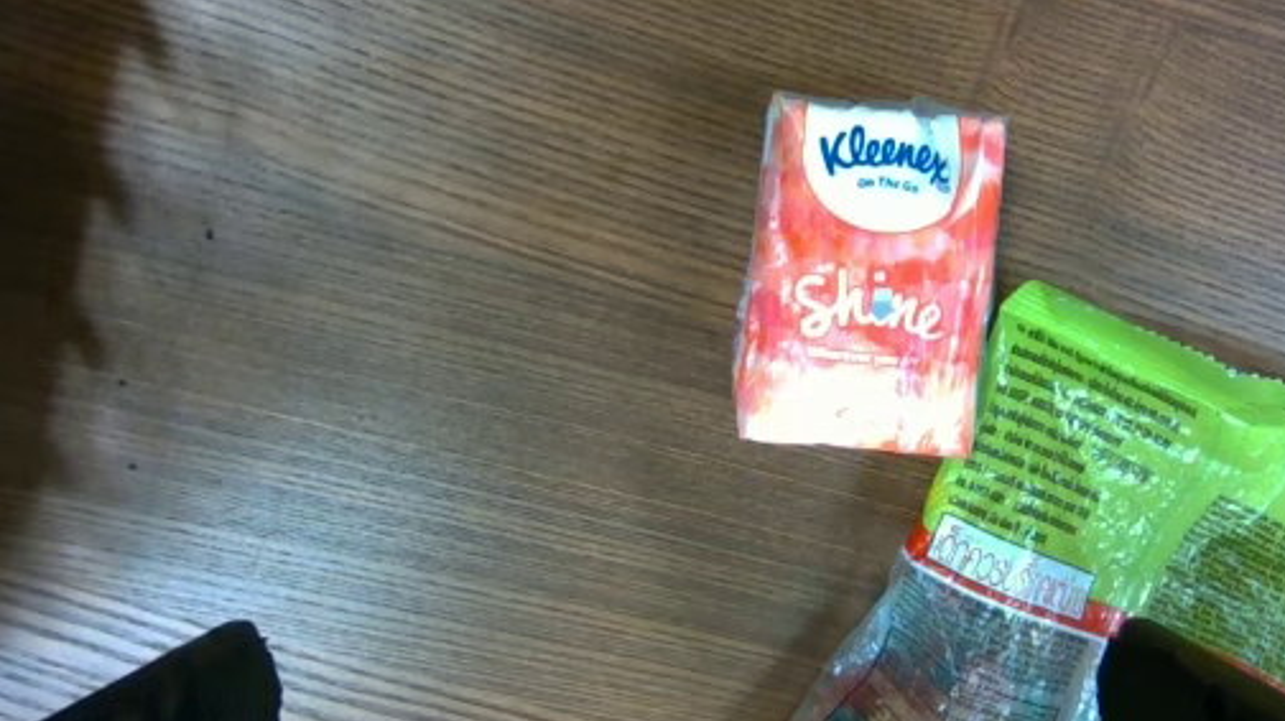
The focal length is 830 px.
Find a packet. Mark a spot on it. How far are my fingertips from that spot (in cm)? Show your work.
Where the fingertips would meet: pixel (684, 667), depth ≈ 9.5 cm
Packet: pixel (880, 179), depth ≈ 17.0 cm
Ahead = object depth - fingertip depth = 17.0 - 9.5 = 7.5 cm
Right of the fingertips ≈ 4.0 cm
Down from the fingertips ≈ -7.4 cm
Distance = √(ahead² + right² + down²) = √(7.5² + 4.0² + (-7.4)²) = 11.3 cm
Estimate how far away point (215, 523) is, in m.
0.219
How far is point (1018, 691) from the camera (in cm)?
20.9
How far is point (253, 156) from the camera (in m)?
0.197
